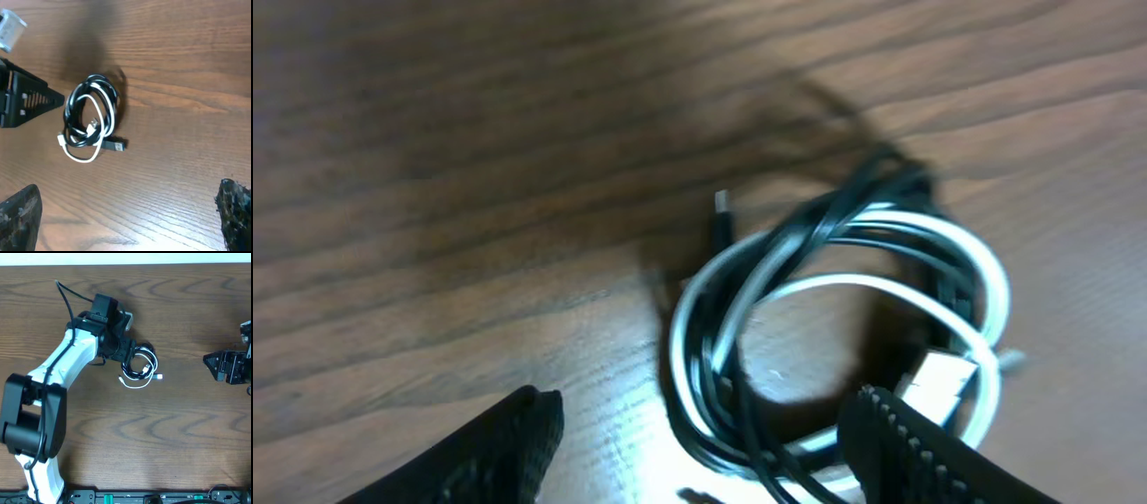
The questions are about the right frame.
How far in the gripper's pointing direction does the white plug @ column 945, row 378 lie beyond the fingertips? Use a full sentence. In the gripper's forward direction, the gap from the tips to the white plug @ column 945, row 378 measures 0.035 m.
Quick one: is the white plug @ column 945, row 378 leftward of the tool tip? no
